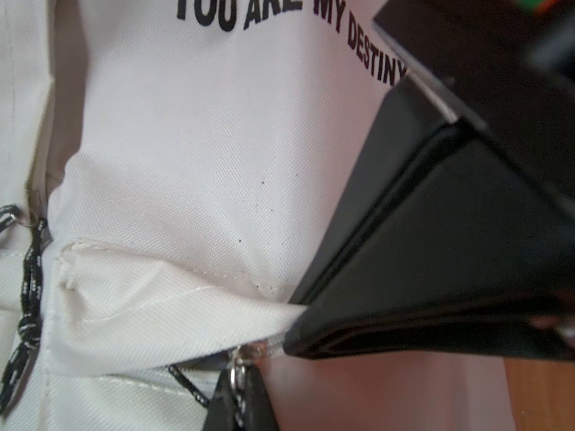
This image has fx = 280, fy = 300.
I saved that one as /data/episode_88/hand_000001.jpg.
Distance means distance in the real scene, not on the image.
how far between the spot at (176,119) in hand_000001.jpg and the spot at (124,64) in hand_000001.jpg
4.6 cm
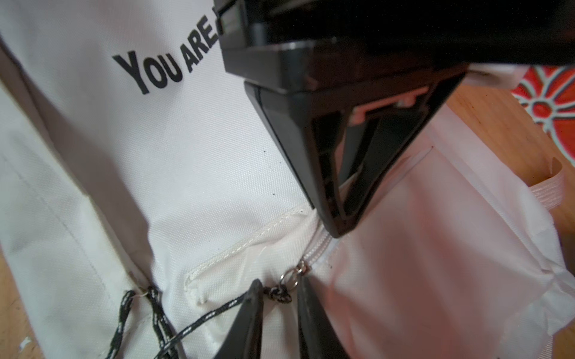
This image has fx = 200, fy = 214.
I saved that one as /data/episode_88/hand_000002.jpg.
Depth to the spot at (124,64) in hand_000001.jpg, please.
14.2 cm
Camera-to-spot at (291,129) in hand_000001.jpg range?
12.5 cm
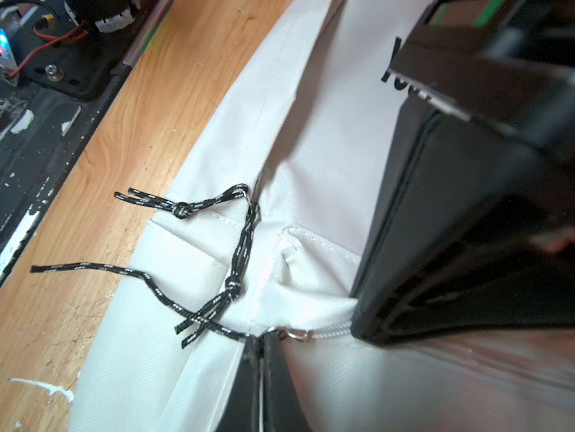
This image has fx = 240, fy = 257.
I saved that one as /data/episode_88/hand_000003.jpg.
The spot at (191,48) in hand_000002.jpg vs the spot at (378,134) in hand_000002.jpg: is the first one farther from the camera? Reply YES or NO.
YES
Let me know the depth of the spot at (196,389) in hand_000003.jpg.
10.6 cm
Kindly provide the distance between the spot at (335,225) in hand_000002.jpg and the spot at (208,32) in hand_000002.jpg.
16.6 cm
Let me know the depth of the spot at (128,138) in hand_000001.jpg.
13.3 cm
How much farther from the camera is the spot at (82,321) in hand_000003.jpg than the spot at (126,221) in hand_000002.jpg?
2.7 cm
